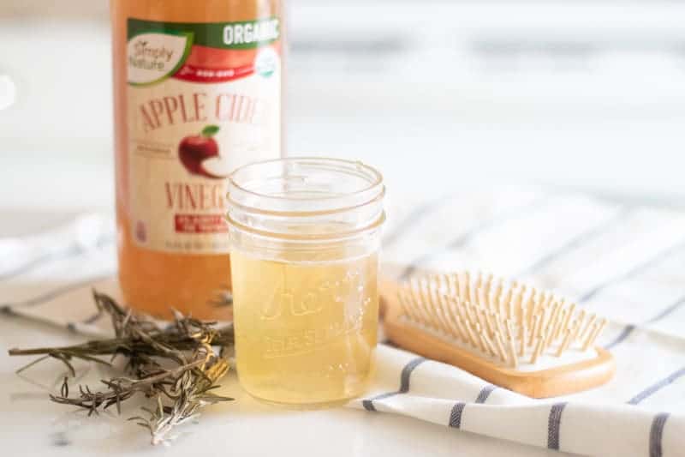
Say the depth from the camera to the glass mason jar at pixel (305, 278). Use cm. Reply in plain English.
The depth is 74.0 cm.
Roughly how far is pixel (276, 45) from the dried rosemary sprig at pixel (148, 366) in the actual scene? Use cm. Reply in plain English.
Approximately 17.5 cm.
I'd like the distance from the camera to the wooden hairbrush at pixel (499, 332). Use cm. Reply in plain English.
It's roughly 77.3 cm from the lens.
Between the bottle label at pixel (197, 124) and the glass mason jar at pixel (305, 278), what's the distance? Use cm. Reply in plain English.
Best guess: 12.7 cm.
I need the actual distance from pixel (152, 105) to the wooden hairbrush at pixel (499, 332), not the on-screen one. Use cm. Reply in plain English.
Just about 20.6 cm.
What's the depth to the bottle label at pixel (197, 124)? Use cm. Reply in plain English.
The depth is 82.7 cm.
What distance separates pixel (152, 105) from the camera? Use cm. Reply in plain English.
Approximately 83.0 cm.
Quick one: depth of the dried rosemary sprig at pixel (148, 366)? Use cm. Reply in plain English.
77.7 cm from the camera.
